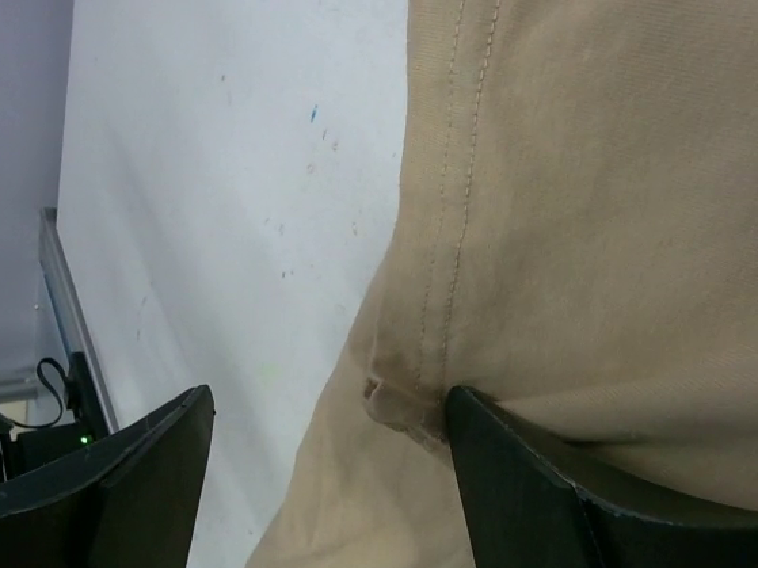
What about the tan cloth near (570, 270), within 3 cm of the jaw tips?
No.

